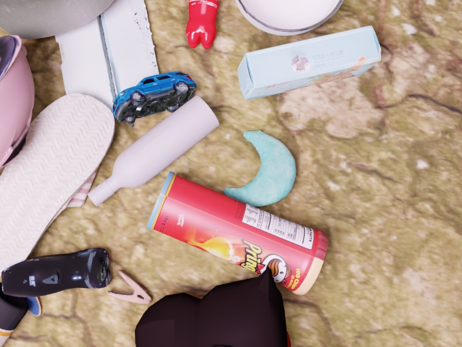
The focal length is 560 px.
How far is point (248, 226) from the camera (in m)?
0.672
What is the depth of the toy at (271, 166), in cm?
75.4
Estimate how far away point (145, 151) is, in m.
0.718
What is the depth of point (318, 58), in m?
0.721
